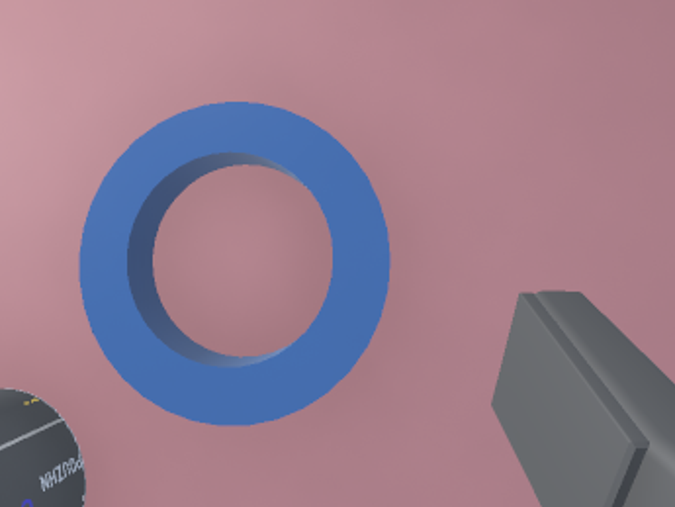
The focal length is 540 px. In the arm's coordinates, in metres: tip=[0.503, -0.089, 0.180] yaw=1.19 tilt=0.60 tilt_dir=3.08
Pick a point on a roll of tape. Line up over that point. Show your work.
Roll of tape: at (139, 306)
Where the gripper would land, going straight down: (309, 304)
Error right in the picture ~ -0.060 m
Error up in the picture ~ 0.000 m
Picture right, in the arm's axes = (cos(yaw), sin(yaw)) = (cos(1.19), sin(1.19)) = (0.372, 0.928)
Picture up, in the arm's axes = (-sin(yaw), cos(yaw)) = (-0.928, 0.372)
Move = error right * picture right + error up * picture up = -0.060 * (0.372, 0.928) + 0.000 * (-0.928, 0.372) = (-0.022, -0.056) m
Target = tip + move = (0.503, -0.089) + (-0.022, -0.056) = (0.481, -0.145) m
Distance to move = sqrt((-0.022)**2 + (-0.056)**2) = 0.060 m
Lined up already (within 0.02 m)? 0.060 >= 0.02, so no
